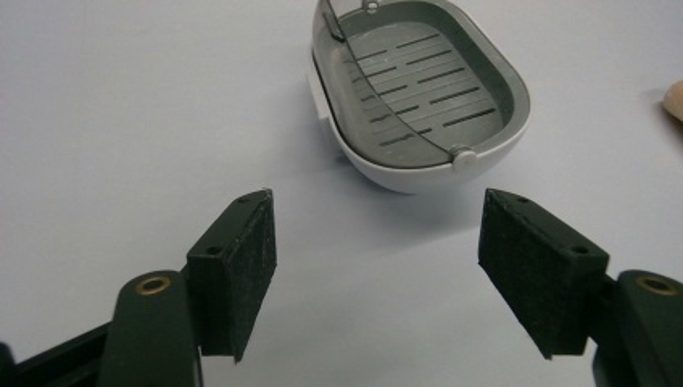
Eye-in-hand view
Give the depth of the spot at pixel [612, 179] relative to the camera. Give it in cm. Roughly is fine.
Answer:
20 cm
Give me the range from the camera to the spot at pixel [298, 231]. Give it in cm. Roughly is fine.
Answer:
16 cm
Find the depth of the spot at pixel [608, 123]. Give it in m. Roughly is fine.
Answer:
0.23 m
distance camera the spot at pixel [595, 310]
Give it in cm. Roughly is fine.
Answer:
7 cm
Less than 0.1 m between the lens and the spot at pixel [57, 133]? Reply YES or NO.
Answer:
NO
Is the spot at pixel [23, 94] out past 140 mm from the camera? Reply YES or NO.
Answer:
YES
